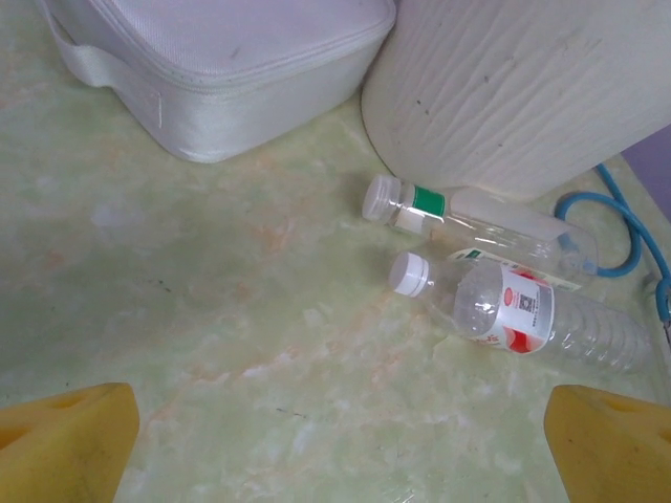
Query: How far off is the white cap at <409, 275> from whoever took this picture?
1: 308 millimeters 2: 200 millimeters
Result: 1: 308 millimeters
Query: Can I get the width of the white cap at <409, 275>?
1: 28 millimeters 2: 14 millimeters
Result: 1: 28 millimeters
